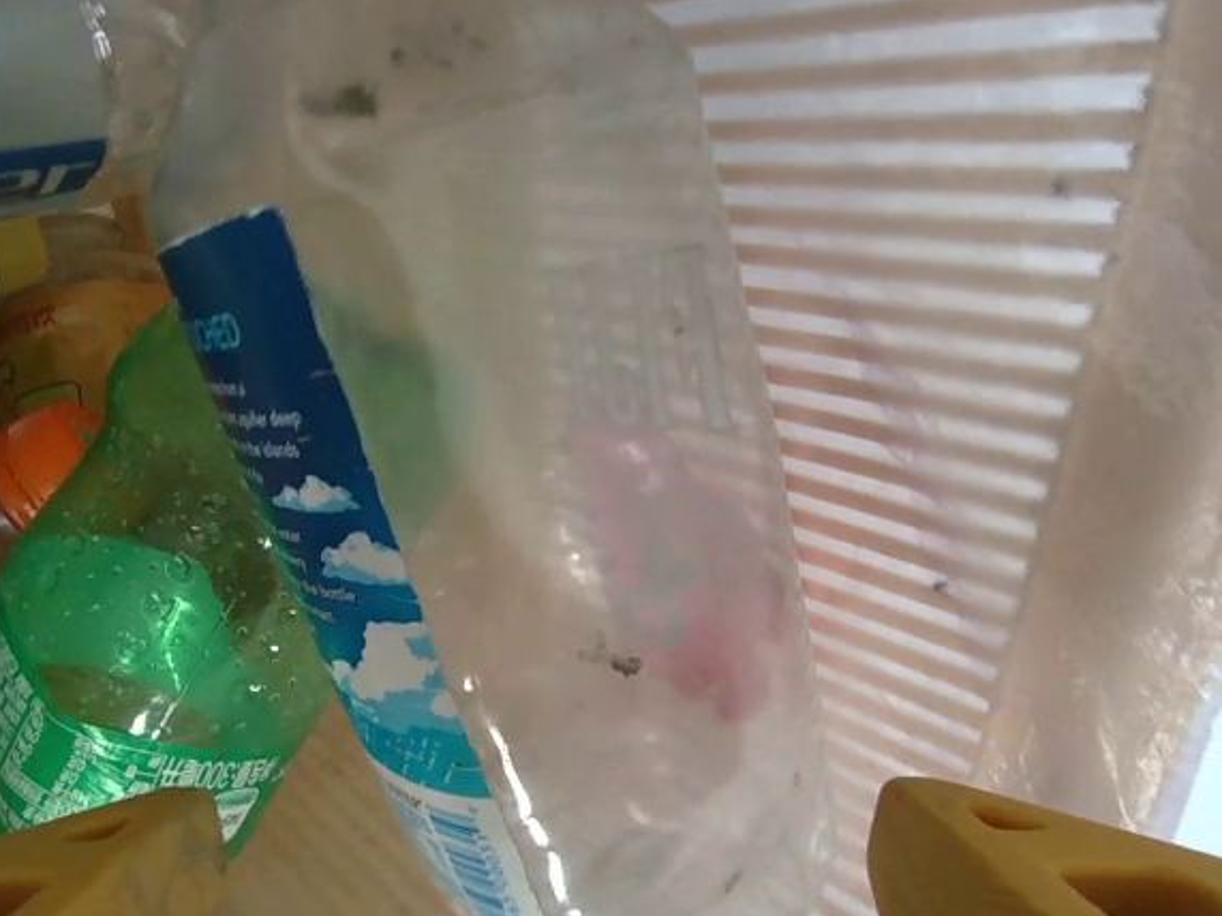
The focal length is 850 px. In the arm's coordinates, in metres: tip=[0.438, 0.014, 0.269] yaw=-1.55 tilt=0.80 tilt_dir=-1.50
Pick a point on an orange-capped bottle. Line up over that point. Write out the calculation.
Orange-capped bottle: at (35, 456)
Going straight down, the gripper lands at: (266, 627)
Error right in the picture ≈ -0.011 m
Error up in the picture ≈ 0.016 m
Picture right, in the arm's axes = (cos(yaw), sin(yaw)) = (cos(-1.55), sin(-1.55)) = (0.021, -1.000)
Picture up, in the arm's axes = (-sin(yaw), cos(yaw)) = (1.000, 0.021)
Move = error right × picture right + error up × picture up = -0.011 × (0.021, -1.000) + 0.016 × (1.000, 0.021) = (0.016, 0.011) m
Target = tip + move = (0.438, 0.014) + (0.016, 0.011) = (0.454, 0.025) m
Distance to move = √(0.016² + 0.011²) = 0.019 m
Lined up before moving (within 0.02 m)? 0.019 < 0.02, so yes
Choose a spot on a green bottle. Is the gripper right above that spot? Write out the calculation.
Green bottle: at (131, 638)
Going straight down, the gripper lands at: (266, 627)
Error right in the picture ≈ -0.018 m
Error up in the picture ≈ 0.002 m
Picture right, in the arm's axes = (cos(yaw), sin(yaw)) = (cos(-1.55), sin(-1.55)) = (0.021, -1.000)
Picture up, in the arm's axes = (-sin(yaw), cos(yaw)) = (1.000, 0.021)
Move = error right × picture right + error up × picture up = -0.018 × (0.021, -1.000) + 0.002 × (1.000, 0.021) = (0.002, 0.018) m
Target = tip + move = (0.438, 0.014) + (0.002, 0.018) = (0.440, 0.032) m
Distance to move = √(0.002² + 0.018²) = 0.018 m
Lined up (within 0.02 m)? 0.018 < 0.02, so yes
